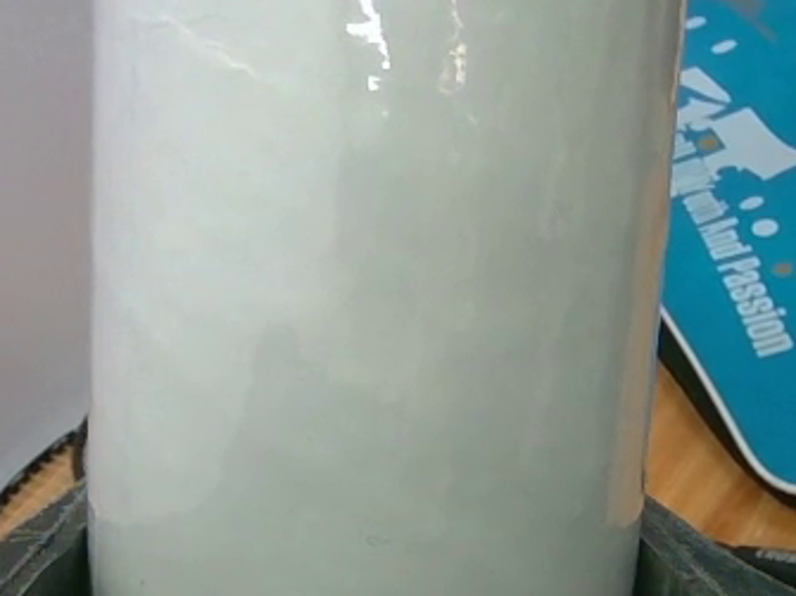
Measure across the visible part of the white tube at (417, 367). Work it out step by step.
Real span ~ 5.6 cm
Edges: (93, 363), (653, 371)
Span in pixels = sqrt((653 - 93)**2 + (371 - 363)**2) = 560 px
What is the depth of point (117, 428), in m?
0.101
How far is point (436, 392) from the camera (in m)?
0.091
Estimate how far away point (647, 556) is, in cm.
11.6
